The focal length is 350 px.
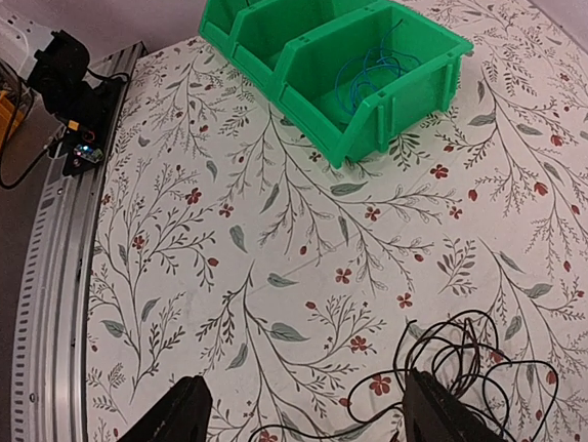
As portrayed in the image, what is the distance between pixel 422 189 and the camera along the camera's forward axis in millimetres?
306

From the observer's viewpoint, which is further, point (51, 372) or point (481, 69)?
point (481, 69)

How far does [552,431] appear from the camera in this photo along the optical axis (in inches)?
7.16

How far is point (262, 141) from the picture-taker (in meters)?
0.38

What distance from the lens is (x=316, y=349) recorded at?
10.24 inches

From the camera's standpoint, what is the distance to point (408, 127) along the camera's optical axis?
0.34m

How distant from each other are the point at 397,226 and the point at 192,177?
8.78 inches

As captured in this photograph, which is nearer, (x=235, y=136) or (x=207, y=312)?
(x=207, y=312)

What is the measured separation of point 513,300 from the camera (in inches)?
9.43

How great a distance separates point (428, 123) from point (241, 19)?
10.22 inches

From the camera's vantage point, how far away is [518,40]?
37.9 centimetres

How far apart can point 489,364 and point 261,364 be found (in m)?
0.18

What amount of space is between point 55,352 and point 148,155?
0.855 ft

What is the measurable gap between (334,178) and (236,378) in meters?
0.20

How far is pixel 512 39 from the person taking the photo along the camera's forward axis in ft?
1.26

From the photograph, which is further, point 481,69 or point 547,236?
point 481,69

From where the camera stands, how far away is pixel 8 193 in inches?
18.06

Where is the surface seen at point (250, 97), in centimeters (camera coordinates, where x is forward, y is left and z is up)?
(41.6, 5.5, 15.3)

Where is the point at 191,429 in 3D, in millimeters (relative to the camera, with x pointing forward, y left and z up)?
(85, 29, -59)

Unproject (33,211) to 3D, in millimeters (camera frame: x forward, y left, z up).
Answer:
(417, 385, 12)

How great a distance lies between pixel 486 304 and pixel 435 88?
20.7 centimetres

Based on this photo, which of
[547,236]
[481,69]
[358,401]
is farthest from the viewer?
[481,69]

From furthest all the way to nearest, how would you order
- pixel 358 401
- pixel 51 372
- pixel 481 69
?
1. pixel 481 69
2. pixel 51 372
3. pixel 358 401
